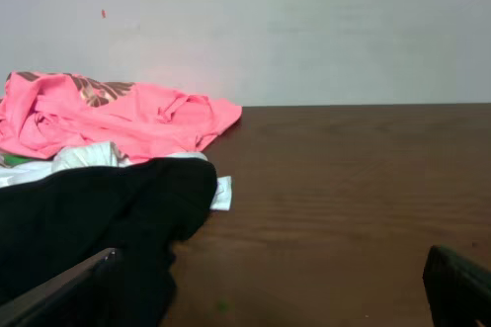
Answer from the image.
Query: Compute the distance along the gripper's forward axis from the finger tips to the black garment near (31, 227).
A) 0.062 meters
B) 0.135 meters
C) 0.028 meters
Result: B
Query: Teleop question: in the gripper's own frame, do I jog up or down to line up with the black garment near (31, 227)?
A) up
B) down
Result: B
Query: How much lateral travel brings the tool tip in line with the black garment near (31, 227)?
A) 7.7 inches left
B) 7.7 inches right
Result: A
